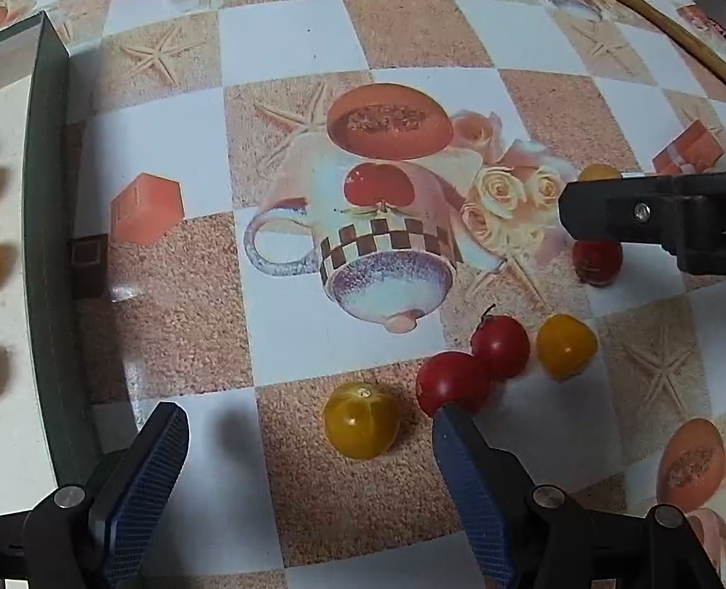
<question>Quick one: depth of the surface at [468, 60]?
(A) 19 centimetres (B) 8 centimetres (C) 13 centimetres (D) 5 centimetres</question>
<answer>(A) 19 centimetres</answer>
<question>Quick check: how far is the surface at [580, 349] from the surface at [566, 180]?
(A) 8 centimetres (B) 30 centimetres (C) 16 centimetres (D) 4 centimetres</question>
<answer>(A) 8 centimetres</answer>
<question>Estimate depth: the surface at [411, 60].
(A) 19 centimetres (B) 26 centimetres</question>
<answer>(A) 19 centimetres</answer>
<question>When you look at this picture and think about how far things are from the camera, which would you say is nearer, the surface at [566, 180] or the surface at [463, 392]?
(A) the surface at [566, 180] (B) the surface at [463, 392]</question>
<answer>(B) the surface at [463, 392]</answer>
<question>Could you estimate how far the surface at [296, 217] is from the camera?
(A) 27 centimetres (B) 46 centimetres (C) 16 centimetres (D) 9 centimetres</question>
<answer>(C) 16 centimetres</answer>
